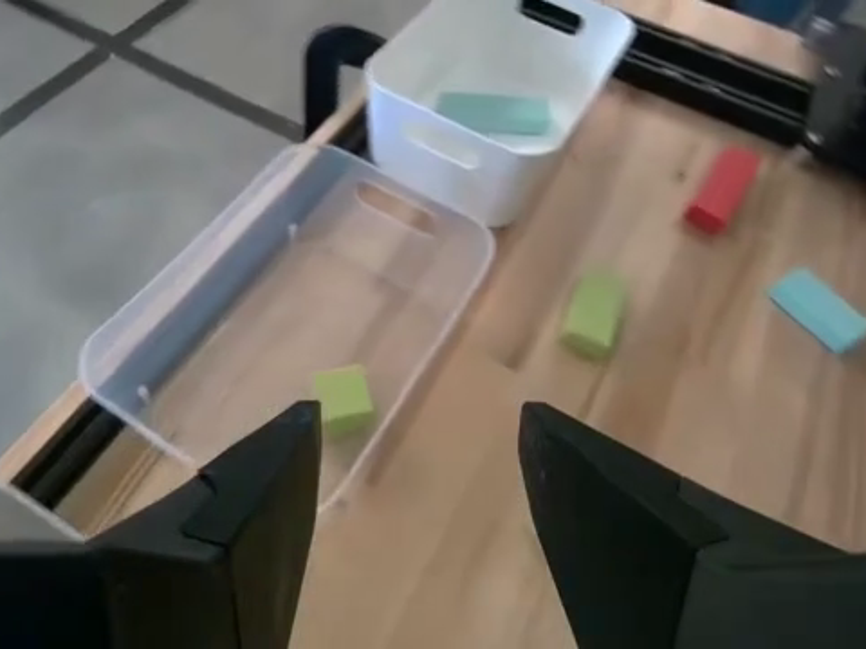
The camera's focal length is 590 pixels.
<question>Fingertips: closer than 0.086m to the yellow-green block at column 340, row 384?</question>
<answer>no</answer>
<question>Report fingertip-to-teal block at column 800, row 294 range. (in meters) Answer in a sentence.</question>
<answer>The distance from the fingertips to the teal block at column 800, row 294 is 0.403m.</answer>
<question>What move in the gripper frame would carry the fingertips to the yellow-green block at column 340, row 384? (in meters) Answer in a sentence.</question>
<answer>In the gripper's frame, the offset from the fingertips to the yellow-green block at column 340, row 384 is 0.031m to the left, 0.081m down and 0.191m forward.</answer>
